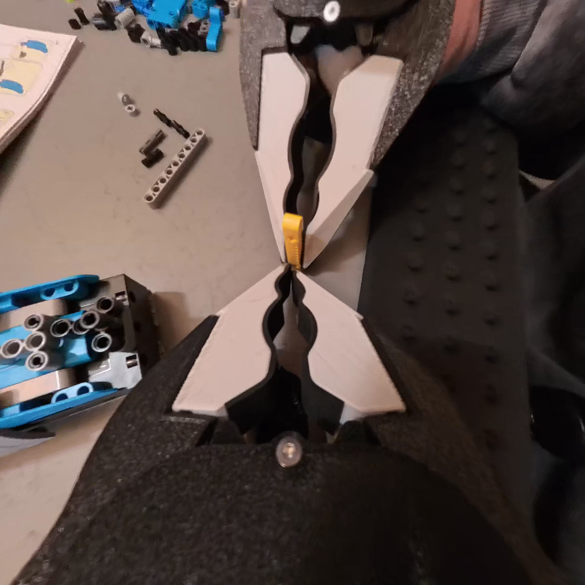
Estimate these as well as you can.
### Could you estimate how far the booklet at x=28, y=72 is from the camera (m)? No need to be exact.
0.19 m

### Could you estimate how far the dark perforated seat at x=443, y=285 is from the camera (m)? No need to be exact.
0.15 m

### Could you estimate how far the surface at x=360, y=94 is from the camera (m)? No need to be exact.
0.11 m

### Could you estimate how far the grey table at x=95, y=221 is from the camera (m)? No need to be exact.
0.16 m

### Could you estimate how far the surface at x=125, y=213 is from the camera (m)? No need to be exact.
0.17 m

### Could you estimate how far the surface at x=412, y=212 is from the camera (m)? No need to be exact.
0.16 m

